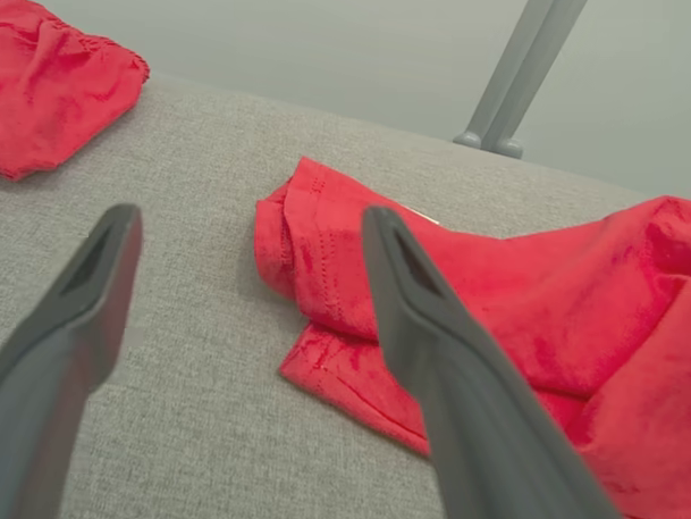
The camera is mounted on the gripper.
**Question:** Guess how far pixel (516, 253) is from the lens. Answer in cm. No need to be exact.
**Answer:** About 30 cm.

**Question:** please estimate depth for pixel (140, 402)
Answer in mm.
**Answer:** About 193 mm.

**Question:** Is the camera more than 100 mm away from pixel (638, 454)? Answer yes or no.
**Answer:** Yes.

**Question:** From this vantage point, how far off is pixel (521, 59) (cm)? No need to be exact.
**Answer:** About 70 cm.

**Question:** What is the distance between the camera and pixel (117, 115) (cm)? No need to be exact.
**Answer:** About 30 cm.

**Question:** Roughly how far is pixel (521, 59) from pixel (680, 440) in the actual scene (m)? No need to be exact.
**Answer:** About 0.55 m.

